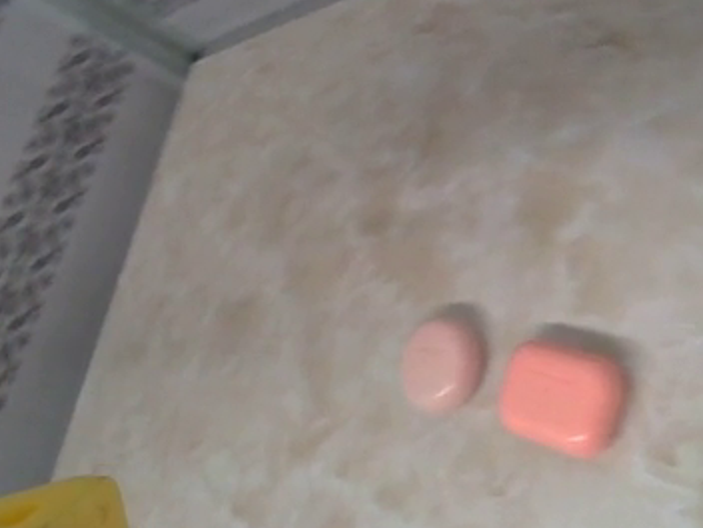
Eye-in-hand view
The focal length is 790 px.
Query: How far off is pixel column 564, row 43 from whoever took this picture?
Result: From the lens, pixel column 564, row 43 is about 0.44 metres away.
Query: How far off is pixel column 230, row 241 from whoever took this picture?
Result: From the lens, pixel column 230, row 241 is about 0.64 metres away.
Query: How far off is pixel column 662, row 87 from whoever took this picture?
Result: From the lens, pixel column 662, row 87 is about 0.37 metres away.
